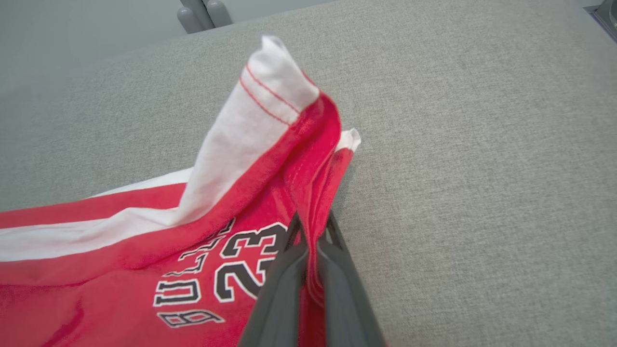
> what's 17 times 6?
17 times 6 is 102.
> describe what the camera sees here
A dark gripper is pinching a red and white garment with black-and-white lettering over a flat grey surface.
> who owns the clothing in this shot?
Can't tell from a photo.
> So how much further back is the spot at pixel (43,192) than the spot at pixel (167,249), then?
66 mm
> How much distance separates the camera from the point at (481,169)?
154 mm
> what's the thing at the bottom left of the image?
It's a red and white piece of clothing, likely a sports jersey.
